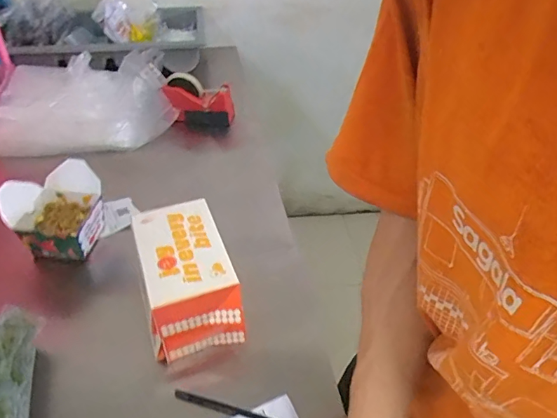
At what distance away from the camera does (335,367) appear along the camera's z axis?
1.29 meters

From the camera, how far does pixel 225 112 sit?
108.3 cm

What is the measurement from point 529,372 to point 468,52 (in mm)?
183

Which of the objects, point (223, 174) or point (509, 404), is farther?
point (223, 174)

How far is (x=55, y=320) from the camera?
31.38 inches

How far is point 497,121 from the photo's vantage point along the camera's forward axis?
237 mm

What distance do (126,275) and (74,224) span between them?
0.17 metres

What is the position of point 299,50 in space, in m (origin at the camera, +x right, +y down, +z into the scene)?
(0.063, -0.468, 1.347)

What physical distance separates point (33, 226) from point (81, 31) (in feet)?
2.09

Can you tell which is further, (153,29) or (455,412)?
(153,29)

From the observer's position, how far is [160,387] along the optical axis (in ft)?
3.11

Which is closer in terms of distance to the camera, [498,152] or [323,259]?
[498,152]

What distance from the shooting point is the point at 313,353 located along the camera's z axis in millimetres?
1290

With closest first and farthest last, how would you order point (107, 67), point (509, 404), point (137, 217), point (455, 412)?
point (509, 404), point (455, 412), point (137, 217), point (107, 67)

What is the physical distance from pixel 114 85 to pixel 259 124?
36.5 centimetres

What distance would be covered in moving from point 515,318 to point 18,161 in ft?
3.01

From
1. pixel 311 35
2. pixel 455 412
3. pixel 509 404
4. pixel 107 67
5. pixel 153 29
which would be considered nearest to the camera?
pixel 509 404

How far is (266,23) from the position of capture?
4.513 feet

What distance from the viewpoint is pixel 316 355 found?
1.29 meters

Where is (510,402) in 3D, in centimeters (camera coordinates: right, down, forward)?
(14.2, 11.9, 28.1)

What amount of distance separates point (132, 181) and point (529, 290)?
0.89 metres

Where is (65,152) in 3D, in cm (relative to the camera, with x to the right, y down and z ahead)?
(-44.9, -11.9, 96.5)

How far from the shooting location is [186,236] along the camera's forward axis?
638 mm
